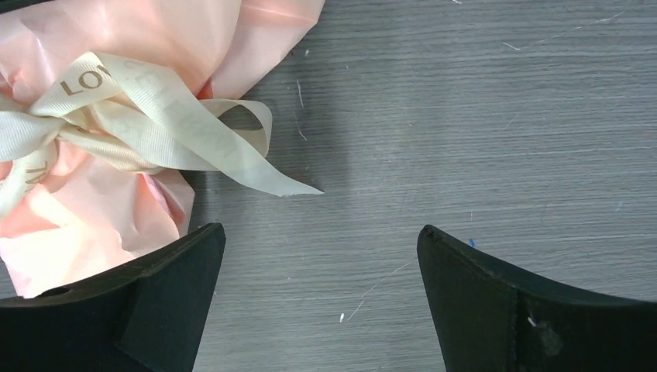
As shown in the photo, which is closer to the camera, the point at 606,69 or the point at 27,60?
the point at 27,60

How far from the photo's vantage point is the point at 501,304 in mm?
78

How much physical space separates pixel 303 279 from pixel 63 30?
0.199m

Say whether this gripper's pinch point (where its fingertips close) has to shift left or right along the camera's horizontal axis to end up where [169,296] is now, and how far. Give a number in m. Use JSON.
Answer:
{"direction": "left", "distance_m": 0.042}

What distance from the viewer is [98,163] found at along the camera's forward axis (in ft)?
0.578

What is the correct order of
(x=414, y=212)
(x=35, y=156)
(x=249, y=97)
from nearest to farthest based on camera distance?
(x=35, y=156) → (x=249, y=97) → (x=414, y=212)

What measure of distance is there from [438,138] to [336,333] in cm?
16.9

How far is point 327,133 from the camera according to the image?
0.220 m

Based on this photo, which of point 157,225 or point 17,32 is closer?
point 17,32

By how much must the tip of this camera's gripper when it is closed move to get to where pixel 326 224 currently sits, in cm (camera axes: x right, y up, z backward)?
(0.4, -0.6, -8.9)

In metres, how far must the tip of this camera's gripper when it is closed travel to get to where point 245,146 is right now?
0.060

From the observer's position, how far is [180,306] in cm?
10.4

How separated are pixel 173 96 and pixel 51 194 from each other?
8.7cm

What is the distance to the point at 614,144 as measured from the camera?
0.770 ft

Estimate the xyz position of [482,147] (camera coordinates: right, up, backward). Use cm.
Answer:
(10.9, 2.9, -22.9)

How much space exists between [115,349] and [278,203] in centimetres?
16.2

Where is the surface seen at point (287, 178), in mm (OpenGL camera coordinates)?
(-22, 7, -201)

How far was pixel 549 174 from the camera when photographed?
0.238 m

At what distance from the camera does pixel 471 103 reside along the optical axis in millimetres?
220

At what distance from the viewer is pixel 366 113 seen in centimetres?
21.8

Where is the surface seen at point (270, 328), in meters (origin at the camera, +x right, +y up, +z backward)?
(-0.042, -0.108, -0.261)

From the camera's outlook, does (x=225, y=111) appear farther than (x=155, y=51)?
Yes

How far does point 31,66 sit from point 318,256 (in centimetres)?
19.0

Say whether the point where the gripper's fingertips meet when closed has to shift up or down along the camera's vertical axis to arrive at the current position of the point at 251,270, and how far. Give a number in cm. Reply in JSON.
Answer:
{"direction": "down", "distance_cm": 4.0}

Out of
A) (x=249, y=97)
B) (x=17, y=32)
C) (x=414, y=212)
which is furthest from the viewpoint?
(x=414, y=212)

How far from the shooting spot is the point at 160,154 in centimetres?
16.5

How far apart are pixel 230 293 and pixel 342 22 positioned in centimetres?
20.1
